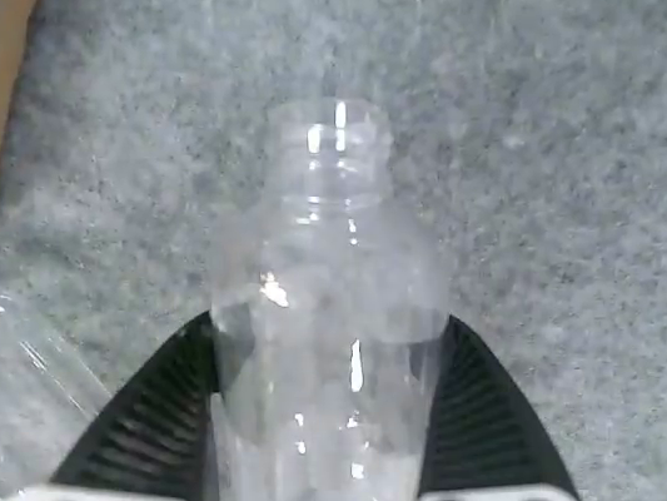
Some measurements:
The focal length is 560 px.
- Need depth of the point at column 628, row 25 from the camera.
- Approx. 6.1 inches
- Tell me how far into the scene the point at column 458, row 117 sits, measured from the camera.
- Approx. 6.5 inches
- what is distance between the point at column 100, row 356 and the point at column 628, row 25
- Approx. 7.7 inches
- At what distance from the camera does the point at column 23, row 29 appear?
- Approx. 6.0 inches
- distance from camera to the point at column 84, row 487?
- Approx. 3.2 inches
